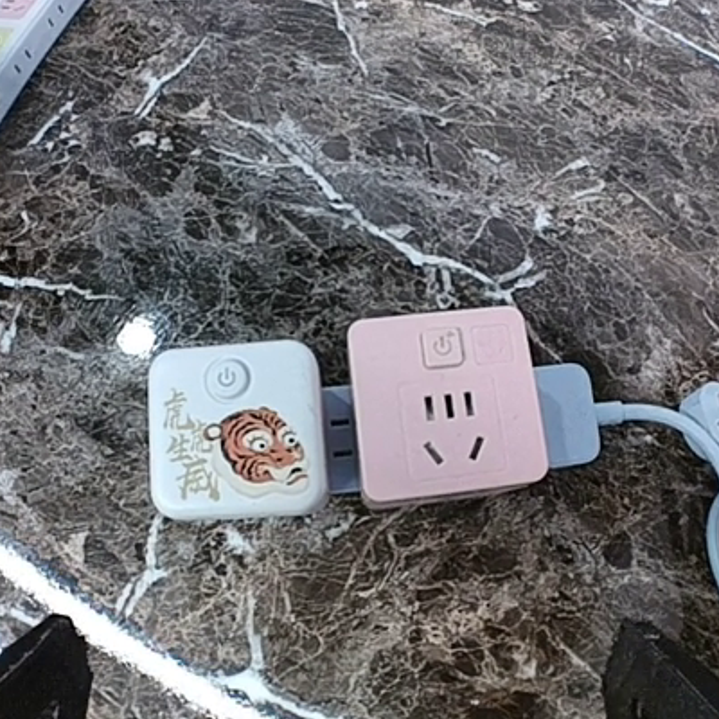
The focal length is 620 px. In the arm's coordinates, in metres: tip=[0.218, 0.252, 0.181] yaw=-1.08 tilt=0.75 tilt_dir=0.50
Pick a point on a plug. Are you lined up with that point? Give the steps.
Plug: pixel (714, 407)
Spot straight below the gripper: (356, 586)
Error right in the image ≈ 0.166 m
Error up in the image ≈ 0.071 m
Image right, in the arm's axes = (cos(yaw), sin(yaw)) = (cos(-1.08), sin(-1.08)) = (0.471, -0.882)
Image up, in the arm's axes = (-sin(yaw), cos(yaw)) = (0.882, 0.471)
Move = error right × image right + error up × image up = 0.166 × (0.471, -0.882) + 0.071 × (0.882, 0.471) = (0.141, -0.113) m
New position = tip + move = (0.218, 0.252) + (0.141, -0.113) = (0.359, 0.139) m
Distance to move = √(0.141² + (-0.113)²) = 0.181 m
Lined up (within 0.02 m)? 0.181 ≥ 0.02, so no
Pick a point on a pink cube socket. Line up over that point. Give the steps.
Pink cube socket: pixel (446, 407)
Spot straight below the gripper: (356, 586)
Error right in the image ≈ 0.029 m
Error up in the image ≈ 0.062 m
Image right, in the arm's axes = (cos(yaw), sin(yaw)) = (cos(-1.08), sin(-1.08)) = (0.471, -0.882)
Image up, in the arm's axes = (-sin(yaw), cos(yaw)) = (0.882, 0.471)
Move = error right × image right + error up × image up = 0.029 × (0.471, -0.882) + 0.062 × (0.882, 0.471) = (0.068, 0.004) m
New position = tip + move = (0.218, 0.252) + (0.068, 0.004) = (0.286, 0.256) m
Distance to move = √(0.068² + 0.004²) = 0.068 m
Lined up before the move (within 0.02 m)? 0.068 ≥ 0.02, so no
